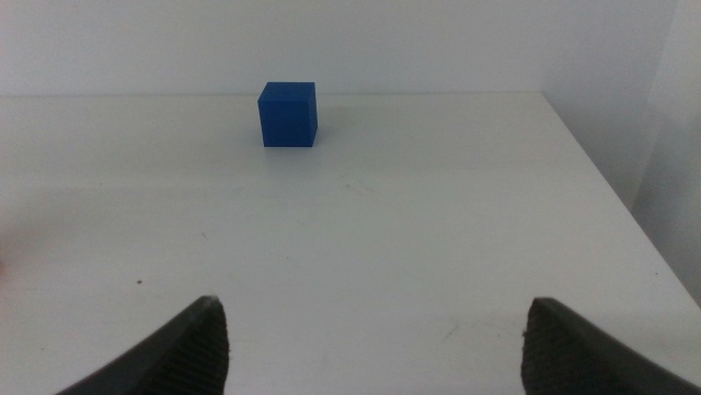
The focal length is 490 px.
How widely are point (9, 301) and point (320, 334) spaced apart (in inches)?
8.53

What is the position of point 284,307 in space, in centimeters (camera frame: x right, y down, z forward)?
(-4.5, 7.4, 33.2)

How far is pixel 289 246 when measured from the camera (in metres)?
0.39

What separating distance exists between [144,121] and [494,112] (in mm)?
410

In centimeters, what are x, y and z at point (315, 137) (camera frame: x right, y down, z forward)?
(-3.8, -6.4, 54.0)

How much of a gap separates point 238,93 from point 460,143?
0.995 feet

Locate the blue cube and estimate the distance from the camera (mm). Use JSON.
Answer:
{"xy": [287, 113], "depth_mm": 498}

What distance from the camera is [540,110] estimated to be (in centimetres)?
59.1

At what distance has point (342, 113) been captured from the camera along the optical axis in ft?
1.94

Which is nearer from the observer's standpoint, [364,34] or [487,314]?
[487,314]

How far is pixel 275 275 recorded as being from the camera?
14.07 inches

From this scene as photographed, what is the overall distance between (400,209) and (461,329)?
137 mm

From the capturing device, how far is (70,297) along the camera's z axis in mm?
342

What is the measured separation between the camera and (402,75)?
0.63m

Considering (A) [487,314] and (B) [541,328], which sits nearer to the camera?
(B) [541,328]

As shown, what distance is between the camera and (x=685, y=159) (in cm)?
56.0

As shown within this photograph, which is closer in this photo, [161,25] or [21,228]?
[21,228]

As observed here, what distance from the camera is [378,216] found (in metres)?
0.41
